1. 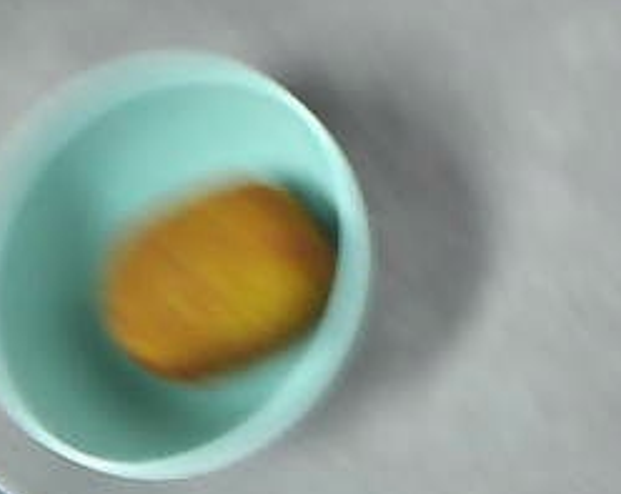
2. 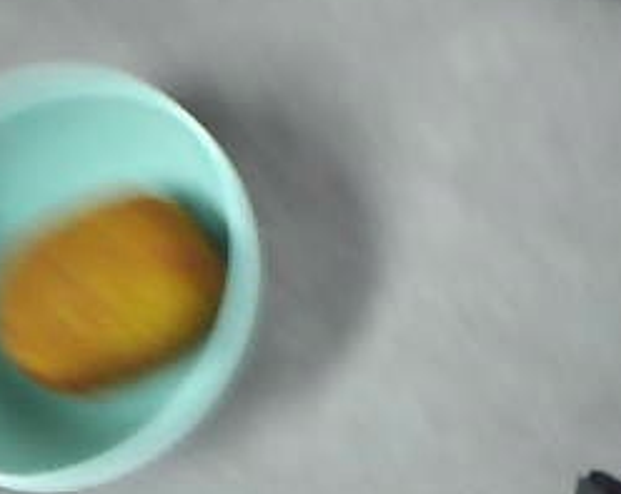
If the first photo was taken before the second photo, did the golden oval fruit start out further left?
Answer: no
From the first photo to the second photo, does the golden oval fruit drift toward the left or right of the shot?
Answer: left
